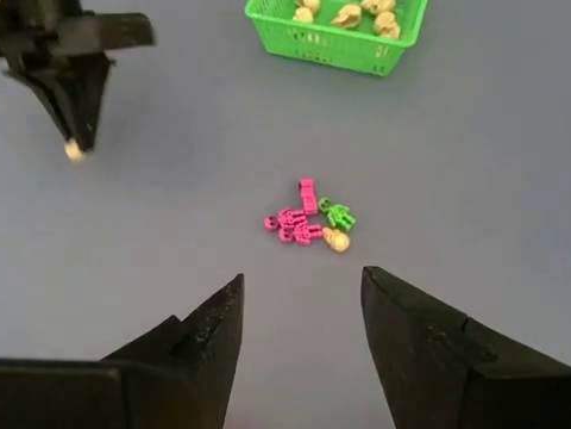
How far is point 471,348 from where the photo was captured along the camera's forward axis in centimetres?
6.5

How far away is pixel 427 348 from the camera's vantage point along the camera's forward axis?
72mm

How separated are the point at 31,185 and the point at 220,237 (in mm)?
198

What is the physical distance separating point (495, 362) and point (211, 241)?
0.285m

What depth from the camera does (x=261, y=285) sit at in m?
0.314

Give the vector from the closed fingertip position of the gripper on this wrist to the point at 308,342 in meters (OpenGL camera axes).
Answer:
(0.015, -0.078, -0.187)

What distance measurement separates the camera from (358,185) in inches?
13.51

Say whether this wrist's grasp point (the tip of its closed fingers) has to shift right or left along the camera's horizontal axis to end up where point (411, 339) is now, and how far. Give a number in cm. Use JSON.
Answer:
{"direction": "right", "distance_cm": 2.2}

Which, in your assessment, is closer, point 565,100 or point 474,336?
point 474,336

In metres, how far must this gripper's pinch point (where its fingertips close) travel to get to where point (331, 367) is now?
0.206

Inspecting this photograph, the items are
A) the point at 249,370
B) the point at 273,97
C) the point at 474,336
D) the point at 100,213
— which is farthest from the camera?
the point at 273,97

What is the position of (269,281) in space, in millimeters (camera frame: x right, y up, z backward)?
(-14, -55, -315)

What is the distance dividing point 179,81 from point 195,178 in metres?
0.115

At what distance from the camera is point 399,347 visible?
8.3 cm

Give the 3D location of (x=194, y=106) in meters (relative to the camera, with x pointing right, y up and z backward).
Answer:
(-0.091, 0.108, -0.380)

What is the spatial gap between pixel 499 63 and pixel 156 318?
1.291 ft

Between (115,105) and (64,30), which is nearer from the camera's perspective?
(64,30)

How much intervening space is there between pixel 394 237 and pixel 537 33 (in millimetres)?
261

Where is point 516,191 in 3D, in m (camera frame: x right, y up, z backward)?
(0.193, 0.019, -0.336)

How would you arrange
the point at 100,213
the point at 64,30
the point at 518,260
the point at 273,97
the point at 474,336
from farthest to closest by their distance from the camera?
the point at 273,97 → the point at 100,213 → the point at 518,260 → the point at 64,30 → the point at 474,336

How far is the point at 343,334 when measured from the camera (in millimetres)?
299

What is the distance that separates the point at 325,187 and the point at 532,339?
0.193 metres

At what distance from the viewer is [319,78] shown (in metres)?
0.387

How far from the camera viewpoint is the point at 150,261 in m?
0.324

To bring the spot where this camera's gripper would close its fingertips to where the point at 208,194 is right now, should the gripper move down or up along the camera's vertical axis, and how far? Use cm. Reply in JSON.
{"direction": "up", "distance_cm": 3.8}

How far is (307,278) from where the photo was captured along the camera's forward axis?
31.5 centimetres

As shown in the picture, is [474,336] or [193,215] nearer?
[474,336]
